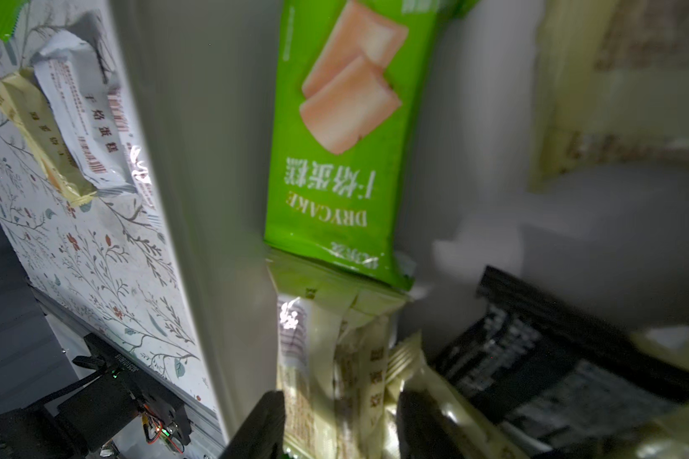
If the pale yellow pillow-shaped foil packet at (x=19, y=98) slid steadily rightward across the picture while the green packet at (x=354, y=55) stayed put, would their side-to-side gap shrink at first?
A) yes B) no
A)
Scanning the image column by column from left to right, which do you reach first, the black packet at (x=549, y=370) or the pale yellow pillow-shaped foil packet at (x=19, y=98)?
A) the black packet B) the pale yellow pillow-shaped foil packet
B)
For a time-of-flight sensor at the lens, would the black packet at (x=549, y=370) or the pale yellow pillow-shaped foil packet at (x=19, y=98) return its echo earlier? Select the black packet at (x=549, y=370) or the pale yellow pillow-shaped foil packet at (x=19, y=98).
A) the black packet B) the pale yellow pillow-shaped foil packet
A)
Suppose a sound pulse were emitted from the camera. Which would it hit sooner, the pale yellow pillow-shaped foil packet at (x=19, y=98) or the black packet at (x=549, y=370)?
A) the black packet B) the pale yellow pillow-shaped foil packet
A)
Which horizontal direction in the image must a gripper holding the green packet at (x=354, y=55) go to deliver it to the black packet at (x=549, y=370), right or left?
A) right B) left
A)
